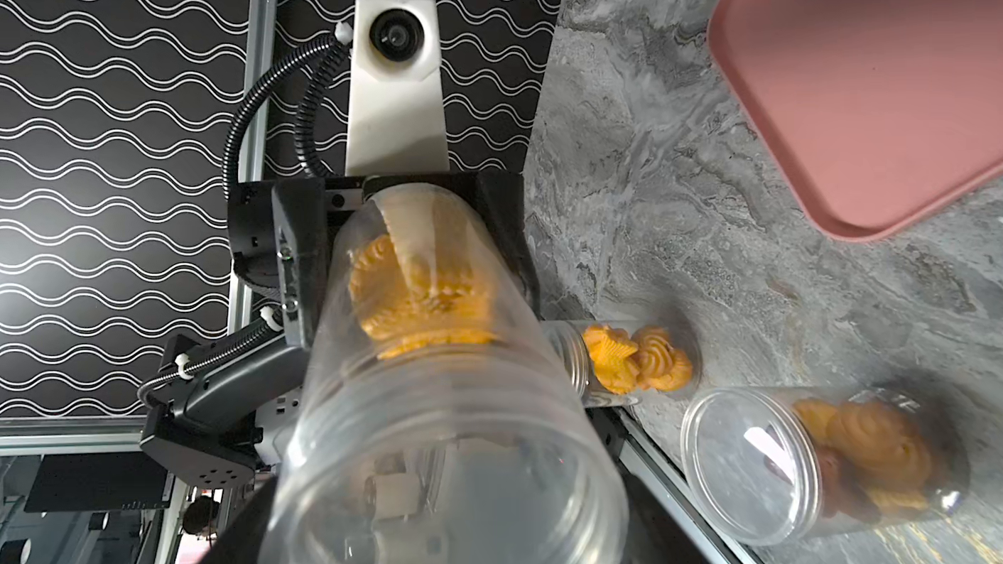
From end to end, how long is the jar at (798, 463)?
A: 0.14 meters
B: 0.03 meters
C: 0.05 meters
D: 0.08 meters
A
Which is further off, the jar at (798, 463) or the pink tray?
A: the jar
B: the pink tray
B
